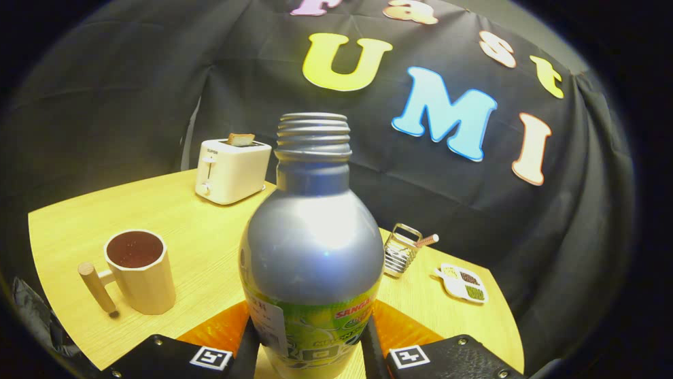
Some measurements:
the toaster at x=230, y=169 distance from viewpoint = 19.0 inches
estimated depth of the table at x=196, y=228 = 15.1 inches
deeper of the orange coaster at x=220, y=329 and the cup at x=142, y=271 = The cup
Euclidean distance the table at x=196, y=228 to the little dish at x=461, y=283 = 23.9 inches
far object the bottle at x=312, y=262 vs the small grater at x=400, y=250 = The small grater
